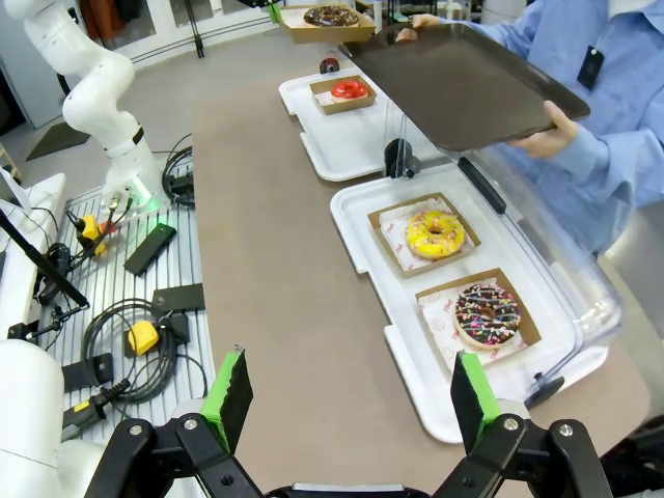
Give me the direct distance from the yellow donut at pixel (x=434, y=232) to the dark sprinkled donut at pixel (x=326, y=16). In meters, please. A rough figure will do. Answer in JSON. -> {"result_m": 0.42}
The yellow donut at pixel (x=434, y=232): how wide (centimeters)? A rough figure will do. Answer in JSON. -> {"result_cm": 9}
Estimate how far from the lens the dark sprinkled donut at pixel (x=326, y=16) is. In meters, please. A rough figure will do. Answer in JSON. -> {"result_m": 0.56}
